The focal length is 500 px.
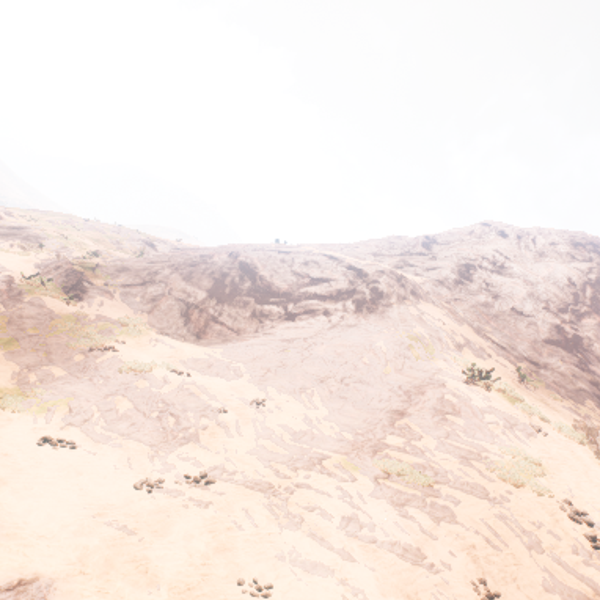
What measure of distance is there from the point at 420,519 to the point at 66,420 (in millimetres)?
8177

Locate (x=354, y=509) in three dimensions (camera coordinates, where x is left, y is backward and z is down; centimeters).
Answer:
(-96, -956, 386)

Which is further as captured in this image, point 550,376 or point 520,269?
point 520,269

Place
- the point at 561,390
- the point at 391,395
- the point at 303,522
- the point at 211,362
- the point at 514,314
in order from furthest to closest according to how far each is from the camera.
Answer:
the point at 514,314 → the point at 561,390 → the point at 211,362 → the point at 391,395 → the point at 303,522

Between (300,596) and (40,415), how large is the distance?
8104mm

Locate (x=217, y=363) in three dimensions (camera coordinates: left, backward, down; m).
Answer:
(2.98, -17.74, 2.24)

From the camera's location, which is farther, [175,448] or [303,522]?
[175,448]

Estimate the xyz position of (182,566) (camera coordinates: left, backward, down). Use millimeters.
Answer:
(1623, -6941, 3626)

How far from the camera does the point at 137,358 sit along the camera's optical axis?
16.0 meters

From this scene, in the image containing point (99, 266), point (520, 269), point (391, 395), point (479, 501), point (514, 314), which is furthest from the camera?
point (520, 269)

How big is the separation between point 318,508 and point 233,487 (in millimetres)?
1676

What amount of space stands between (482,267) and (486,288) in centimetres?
219

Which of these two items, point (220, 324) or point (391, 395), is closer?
point (391, 395)

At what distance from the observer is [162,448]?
11.4 metres

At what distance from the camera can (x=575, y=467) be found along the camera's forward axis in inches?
551

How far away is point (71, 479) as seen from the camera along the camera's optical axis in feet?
29.2

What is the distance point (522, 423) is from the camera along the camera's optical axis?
15377mm

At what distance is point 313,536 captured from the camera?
8.45 meters

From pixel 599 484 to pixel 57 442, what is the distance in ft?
43.1

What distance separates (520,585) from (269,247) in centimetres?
2256

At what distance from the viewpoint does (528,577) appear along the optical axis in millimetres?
8715

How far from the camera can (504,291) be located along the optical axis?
105 ft

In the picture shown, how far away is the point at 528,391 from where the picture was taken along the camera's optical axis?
69.3 feet
